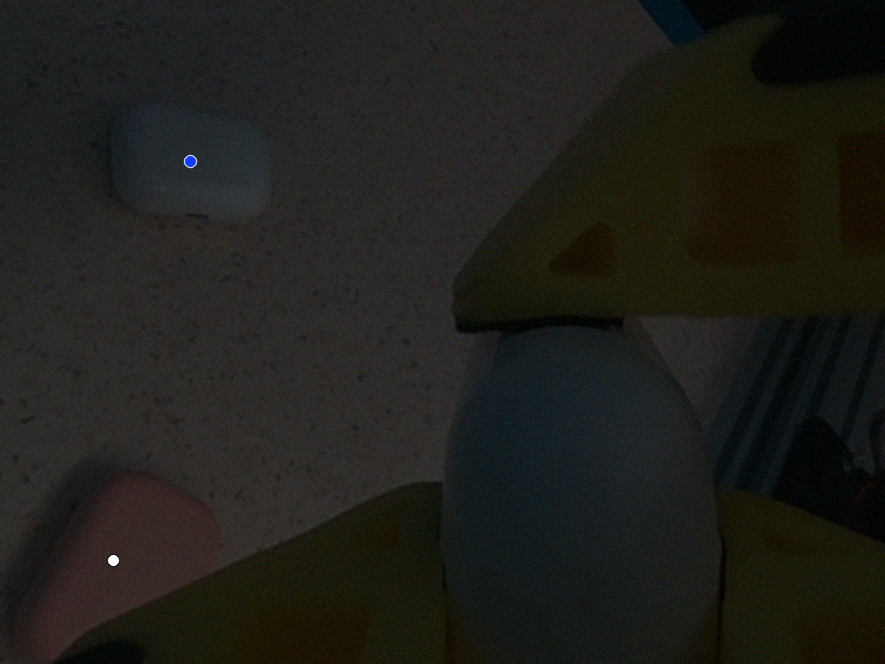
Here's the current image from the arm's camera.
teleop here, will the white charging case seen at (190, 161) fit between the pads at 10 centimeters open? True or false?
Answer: True
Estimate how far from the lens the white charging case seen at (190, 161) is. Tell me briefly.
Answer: Looks like 35.0 centimeters.
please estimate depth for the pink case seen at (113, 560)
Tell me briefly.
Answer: Depth: 27.5 centimeters.
